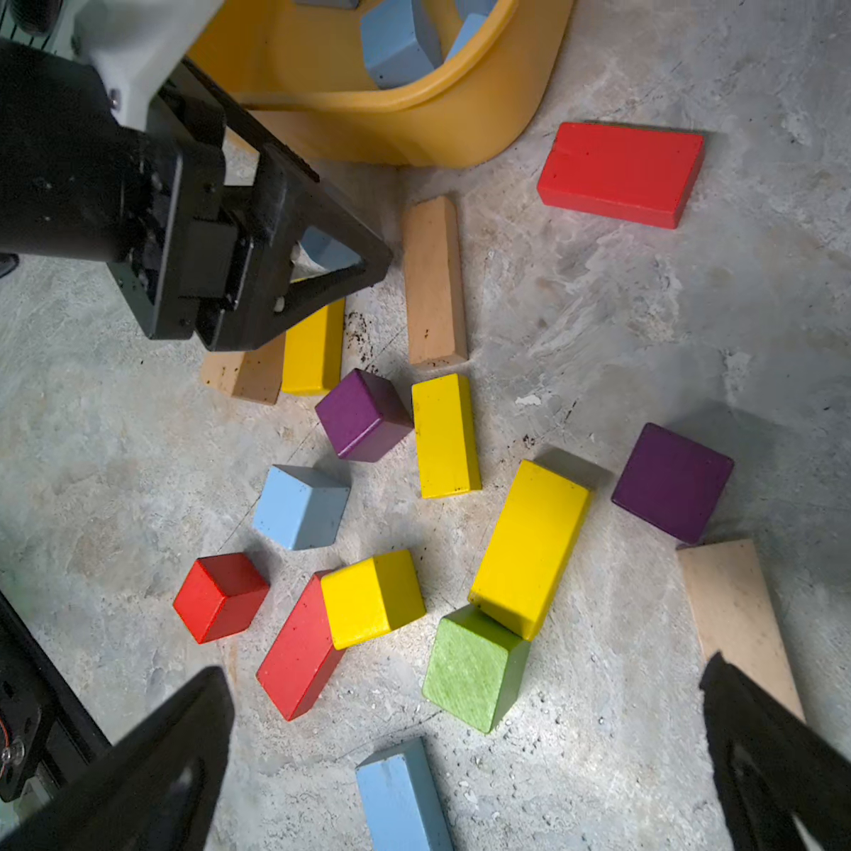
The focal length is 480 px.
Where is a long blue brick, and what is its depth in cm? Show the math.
Position in the image: (401, 800)
Edges: (365, 814), (438, 793)
Apparent span = sqrt((438 - 365)^2 + (814 - 793)^2) = 76 px
Physical span ≈ 3.2 cm
Distance = focal length * physical span / apparent span = 480 * 3.2 / 76 = 20.2 cm
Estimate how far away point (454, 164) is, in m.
0.233
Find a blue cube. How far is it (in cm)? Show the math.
Position in the image: (300, 508)
Edges: (260, 496), (340, 521)
Apparent span = sqrt((340 - 260)^2 + (521 - 496)^2) = 84 px
Physical span ≈ 3.9 cm
Distance = focal length * physical span / apparent span = 480 * 3.9 / 84 = 22.3 cm
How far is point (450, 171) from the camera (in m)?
0.245
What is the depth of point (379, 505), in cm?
23.7
